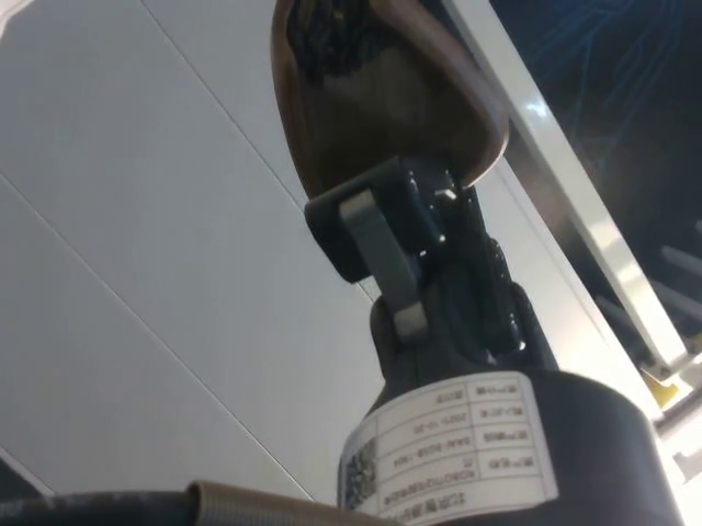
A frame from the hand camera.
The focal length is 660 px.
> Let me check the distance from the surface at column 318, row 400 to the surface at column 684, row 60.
approx. 1.84 m
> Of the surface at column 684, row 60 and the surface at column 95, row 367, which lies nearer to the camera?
the surface at column 95, row 367
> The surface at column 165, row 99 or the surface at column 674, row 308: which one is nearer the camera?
the surface at column 165, row 99
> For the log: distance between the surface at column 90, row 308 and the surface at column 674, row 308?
approx. 1.86 m
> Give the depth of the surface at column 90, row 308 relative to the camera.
approx. 1.37 m
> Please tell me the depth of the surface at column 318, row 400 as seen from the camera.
approx. 1.47 m
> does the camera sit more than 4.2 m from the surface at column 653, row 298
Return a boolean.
false
